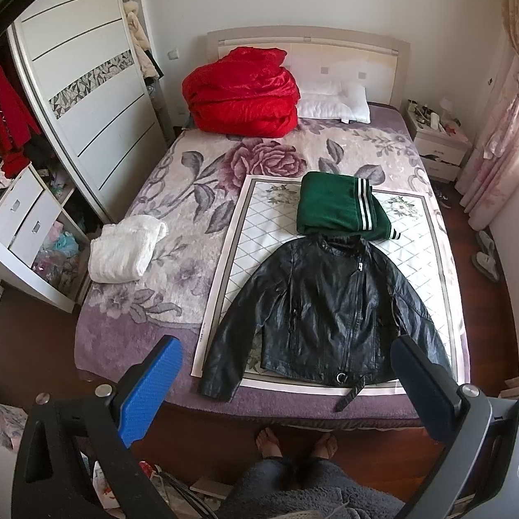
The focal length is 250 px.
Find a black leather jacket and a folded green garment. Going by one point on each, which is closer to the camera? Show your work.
Black leather jacket: at (324, 308), depth: about 77.5 cm
Folded green garment: at (336, 207), depth: about 90.3 cm
Comparison: 77.5 < 90.3
Closer: black leather jacket
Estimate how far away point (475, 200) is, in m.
1.462
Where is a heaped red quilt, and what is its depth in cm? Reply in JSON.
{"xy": [241, 93], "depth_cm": 107.9}
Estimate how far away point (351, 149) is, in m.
1.223
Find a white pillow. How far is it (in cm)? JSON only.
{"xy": [334, 102], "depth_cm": 137.8}
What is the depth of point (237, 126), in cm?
120.5
